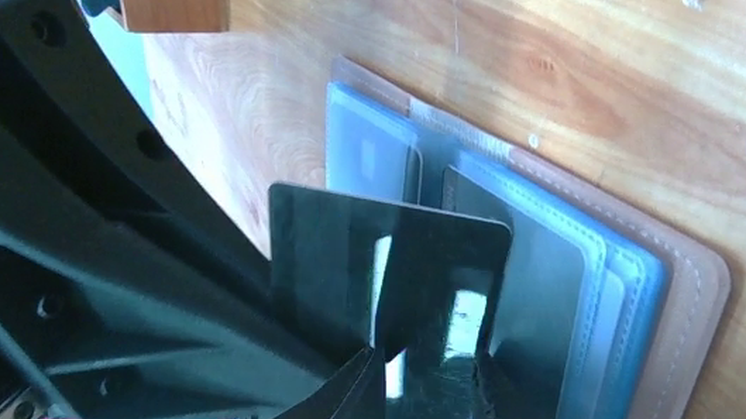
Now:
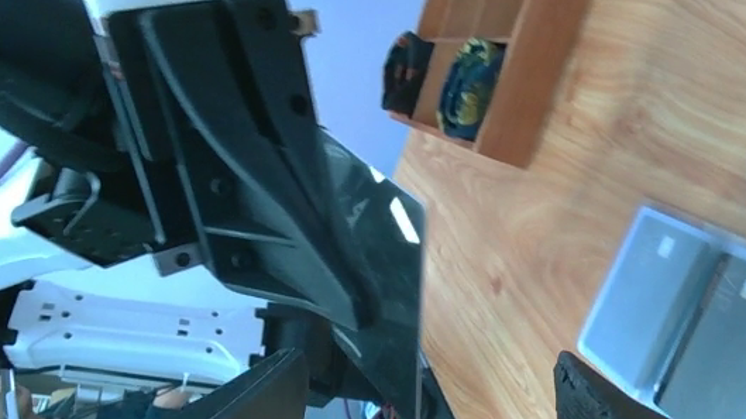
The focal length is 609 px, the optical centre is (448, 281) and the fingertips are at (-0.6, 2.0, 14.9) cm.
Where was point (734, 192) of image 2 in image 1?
[439, 24]
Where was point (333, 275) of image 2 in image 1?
out of view
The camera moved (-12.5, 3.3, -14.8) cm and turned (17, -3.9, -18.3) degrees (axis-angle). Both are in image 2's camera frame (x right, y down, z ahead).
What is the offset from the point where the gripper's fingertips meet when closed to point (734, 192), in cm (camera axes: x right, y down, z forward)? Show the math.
Same point in image 1: (439, 24)
Lens distortion: small
Without the rotation = (439, 24) rotated by (-17, 3.9, 18.3) degrees = (527, 230)
Disparity in x = 527 - 734 = -207 px
Pixels from centre = 527 - 448 = 79 px
Depth = (focal length * move right - pixels from centre * move ahead) / disparity = (609 * (-12.5) - 79 * (-14.8)) / (-207) = (-7612.5 - (-1169.2)) / (-207) = -6443.3 / (-207) = 31.1 cm
Right of the camera = (x - centre x) * depth / focal length = (734 - 448) * 31.1 / 609 = 14.6 cm
Down from the camera = (y - centre y) * depth / focal length = (192 - 281) * 31.1 / 609 = -4.5 cm
From the fingertips = (right, down, depth) - fingertips = (14.6, -4.5, 31.1) - (-0.6, 2.0, 14.9) = (15.2, -6.5, 16.2) cm
Would closing now pinch that exact spot? no
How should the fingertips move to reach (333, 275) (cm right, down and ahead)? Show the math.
Same point in image 1: out of view, so can't triangulate
Depth by eye ~ 19.1 cm
Right of the camera = (x - centre x) * depth / focal length = (333 - 448) * 19.1 / 609 = -3.6 cm
Down from the camera = (y - centre y) * depth / focal length = (275 - 281) * 19.1 / 609 = -0.2 cm
From the fingertips = (right, down, depth) - fingertips = (-3.6, -0.2, 19.1) - (-0.6, 2.0, 14.9) = (-3.0, -2.2, 4.2) cm
Would closing now pinch that exact spot? no
